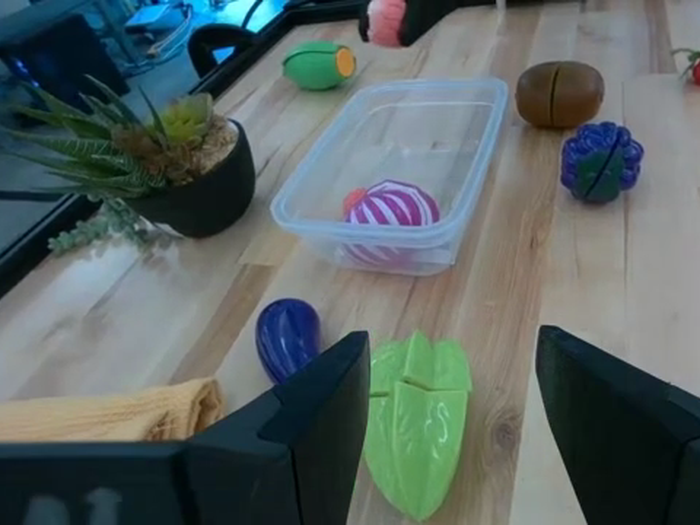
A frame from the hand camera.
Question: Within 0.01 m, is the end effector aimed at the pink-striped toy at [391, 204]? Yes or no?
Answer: No.

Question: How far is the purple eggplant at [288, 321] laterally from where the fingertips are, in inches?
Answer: left 2.9

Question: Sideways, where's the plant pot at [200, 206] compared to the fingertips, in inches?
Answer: left 6.3

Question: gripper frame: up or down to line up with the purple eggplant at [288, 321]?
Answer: down

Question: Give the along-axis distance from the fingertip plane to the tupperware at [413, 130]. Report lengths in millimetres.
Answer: 313

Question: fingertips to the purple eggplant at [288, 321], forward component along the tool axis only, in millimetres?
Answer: 131

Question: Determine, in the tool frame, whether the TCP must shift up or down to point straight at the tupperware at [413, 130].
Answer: up

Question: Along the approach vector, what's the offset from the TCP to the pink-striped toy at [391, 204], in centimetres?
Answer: 18.3

